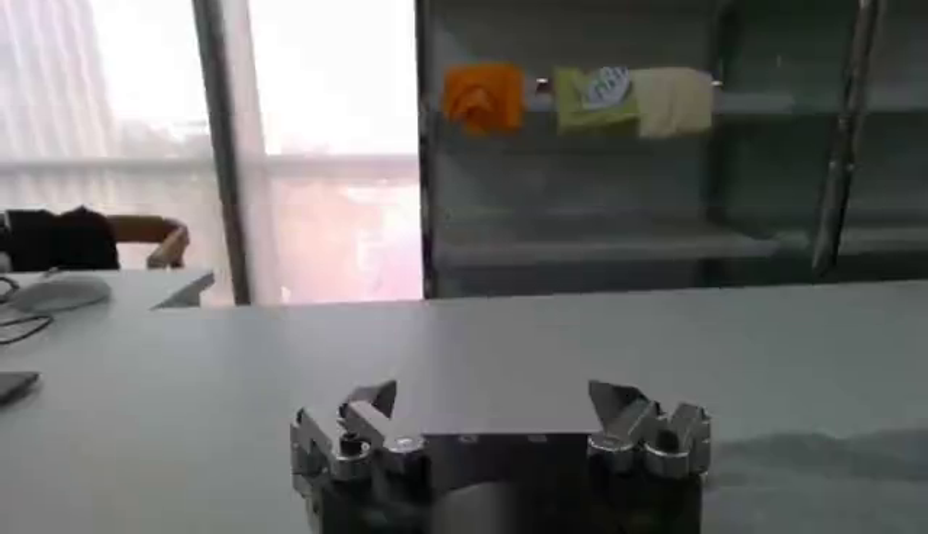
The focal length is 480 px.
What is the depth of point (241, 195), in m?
1.713
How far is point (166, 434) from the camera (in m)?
0.354
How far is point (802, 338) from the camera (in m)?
0.509
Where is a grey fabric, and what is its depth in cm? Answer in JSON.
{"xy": [798, 482], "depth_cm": 29.8}
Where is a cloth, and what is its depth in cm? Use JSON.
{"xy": [485, 99], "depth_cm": 106.9}
